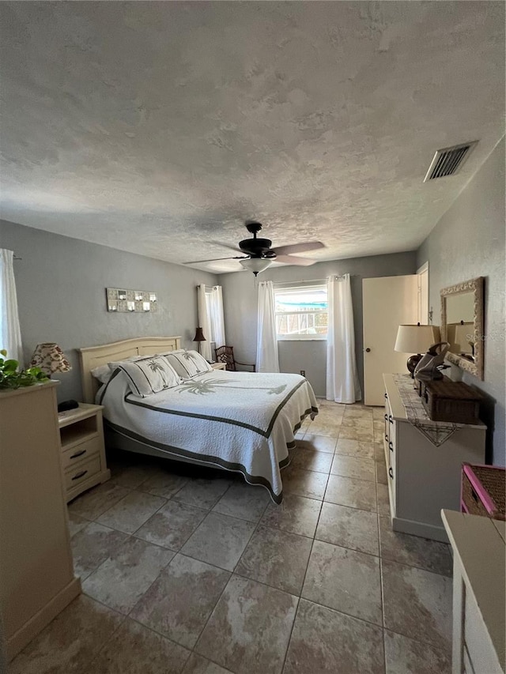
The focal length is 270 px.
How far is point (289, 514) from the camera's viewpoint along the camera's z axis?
6.64 feet

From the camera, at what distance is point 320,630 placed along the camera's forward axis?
4.16 feet

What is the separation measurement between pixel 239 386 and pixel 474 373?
2.11 meters

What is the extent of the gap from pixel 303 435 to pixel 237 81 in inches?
129

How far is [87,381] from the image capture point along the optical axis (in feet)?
9.50

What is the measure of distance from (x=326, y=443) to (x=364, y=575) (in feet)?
5.22

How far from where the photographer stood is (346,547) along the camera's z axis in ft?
5.64

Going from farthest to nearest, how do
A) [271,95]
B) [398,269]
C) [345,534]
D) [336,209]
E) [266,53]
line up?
[398,269], [336,209], [345,534], [271,95], [266,53]

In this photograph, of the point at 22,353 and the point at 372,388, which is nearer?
the point at 22,353

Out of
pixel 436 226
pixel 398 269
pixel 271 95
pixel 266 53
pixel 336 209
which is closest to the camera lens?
pixel 266 53

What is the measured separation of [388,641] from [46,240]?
12.4ft

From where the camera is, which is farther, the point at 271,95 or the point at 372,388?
the point at 372,388

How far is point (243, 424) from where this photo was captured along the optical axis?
7.18 ft

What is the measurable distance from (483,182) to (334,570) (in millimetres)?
2492

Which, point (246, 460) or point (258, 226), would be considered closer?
point (246, 460)

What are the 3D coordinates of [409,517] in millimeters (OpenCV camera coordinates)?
(1057, 1226, 1811)

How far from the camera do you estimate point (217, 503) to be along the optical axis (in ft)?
7.11

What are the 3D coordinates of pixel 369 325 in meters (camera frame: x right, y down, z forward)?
(1.79, -0.18, 4.11)

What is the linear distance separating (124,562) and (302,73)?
2.65 metres

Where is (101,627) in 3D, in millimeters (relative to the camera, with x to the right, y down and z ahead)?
(-740, 1422, 1307)

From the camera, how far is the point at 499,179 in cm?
143

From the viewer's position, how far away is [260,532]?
1.87 m

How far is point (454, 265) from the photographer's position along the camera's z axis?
2.19 m
